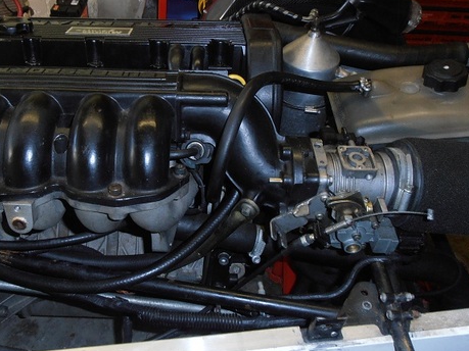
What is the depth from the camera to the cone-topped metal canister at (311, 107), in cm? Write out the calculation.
Opposite edges: (311, 28), (309, 135)
True size across the view ~ 17.7 cm
Size in pixels = sqrt((311 - 309)**2 + (135 - 28)**2) = 107 px
Focal length ~ 450 px
Distance = focal length * true size / size in pixels = 450 * 17.7 / 107 = 74.4 cm
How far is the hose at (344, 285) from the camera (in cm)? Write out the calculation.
Opposite edges: (300, 301), (390, 259)
True size across the view ~ 13.5 cm
Size in pixels = sqrt((390 - 300)**2 + (301 - 259)**2) = 99 px
Distance = focal length * true size / size in pixels = 450 * 13.5 / 99 = 61.4 cm
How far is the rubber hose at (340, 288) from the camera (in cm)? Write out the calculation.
Opposite edges: (295, 300), (387, 257)
True size across the view ~ 13.8 cm
Size in pixels = sqrt((387 - 295)**2 + (300 - 257)**2) = 102 px
Distance = focal length * true size / size in pixels = 450 * 13.8 / 102 = 60.9 cm
